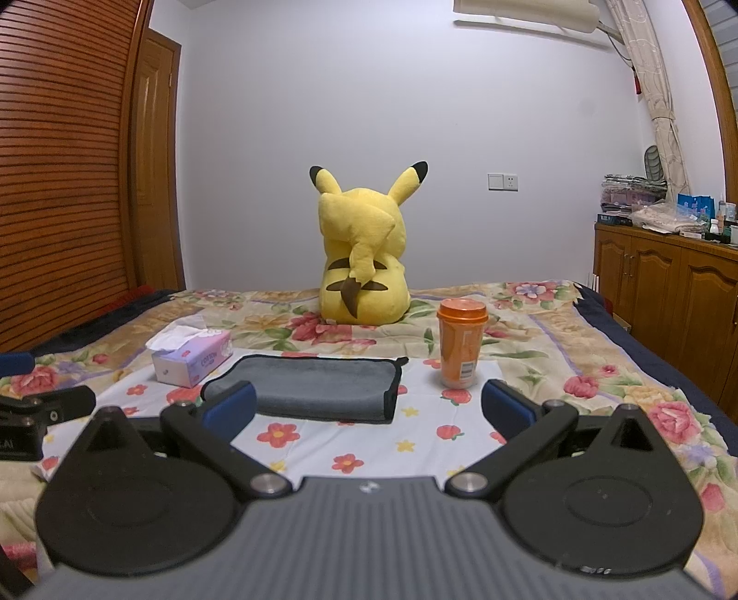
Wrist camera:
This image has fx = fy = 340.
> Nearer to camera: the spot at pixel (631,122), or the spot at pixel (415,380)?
The spot at pixel (415,380).
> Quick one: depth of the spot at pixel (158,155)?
Looks like 161 centimeters.
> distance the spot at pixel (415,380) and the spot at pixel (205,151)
About 194 centimeters.
